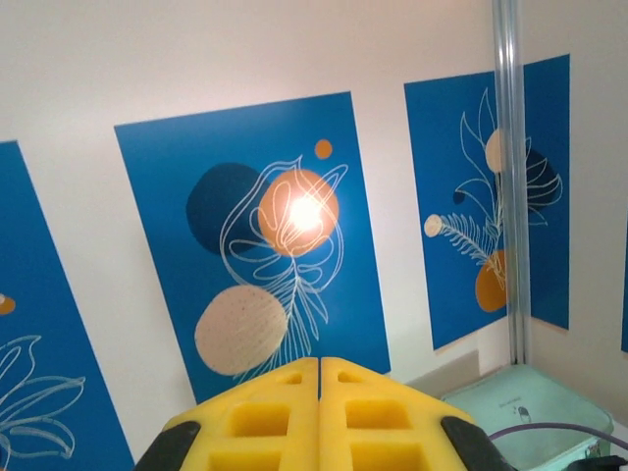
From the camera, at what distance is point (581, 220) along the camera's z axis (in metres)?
0.815

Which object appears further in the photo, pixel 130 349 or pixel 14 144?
pixel 130 349

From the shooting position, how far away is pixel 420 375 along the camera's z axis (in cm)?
92.1

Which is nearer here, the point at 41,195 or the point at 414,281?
the point at 41,195

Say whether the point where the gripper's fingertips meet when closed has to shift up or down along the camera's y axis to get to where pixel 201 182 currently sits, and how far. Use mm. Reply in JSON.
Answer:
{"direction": "up", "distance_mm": 122}

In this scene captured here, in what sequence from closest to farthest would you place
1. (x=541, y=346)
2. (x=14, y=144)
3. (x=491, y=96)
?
1. (x=14, y=144)
2. (x=491, y=96)
3. (x=541, y=346)

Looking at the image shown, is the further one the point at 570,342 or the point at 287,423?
the point at 570,342

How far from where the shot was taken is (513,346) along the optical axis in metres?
1.039

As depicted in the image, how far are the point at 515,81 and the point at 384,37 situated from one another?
34.0cm

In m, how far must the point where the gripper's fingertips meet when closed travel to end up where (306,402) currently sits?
0.023

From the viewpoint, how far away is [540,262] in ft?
3.049

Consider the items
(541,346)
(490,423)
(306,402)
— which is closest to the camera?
(306,402)

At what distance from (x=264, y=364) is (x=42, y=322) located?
373 millimetres

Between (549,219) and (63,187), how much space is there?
37.83 inches

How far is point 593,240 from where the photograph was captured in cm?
80.4

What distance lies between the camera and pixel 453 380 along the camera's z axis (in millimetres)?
973

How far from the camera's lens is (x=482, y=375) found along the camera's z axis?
3.333 ft

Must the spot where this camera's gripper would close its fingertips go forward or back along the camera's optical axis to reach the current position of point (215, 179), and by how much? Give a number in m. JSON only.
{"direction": "forward", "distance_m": 0.553}

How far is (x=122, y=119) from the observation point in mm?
575

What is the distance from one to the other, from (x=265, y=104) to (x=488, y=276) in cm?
68.2

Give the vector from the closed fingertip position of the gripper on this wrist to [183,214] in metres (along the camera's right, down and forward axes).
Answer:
(-0.218, -0.069, 0.540)

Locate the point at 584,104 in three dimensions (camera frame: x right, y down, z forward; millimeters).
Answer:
(530, -256, 750)

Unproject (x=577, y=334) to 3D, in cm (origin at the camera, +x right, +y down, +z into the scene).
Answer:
(61.2, 23.1, 88.9)

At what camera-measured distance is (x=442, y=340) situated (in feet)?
3.056

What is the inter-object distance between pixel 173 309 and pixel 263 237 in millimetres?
196

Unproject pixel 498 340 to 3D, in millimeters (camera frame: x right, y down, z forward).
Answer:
(491, 282, 1021)

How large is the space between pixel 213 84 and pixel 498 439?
0.797m
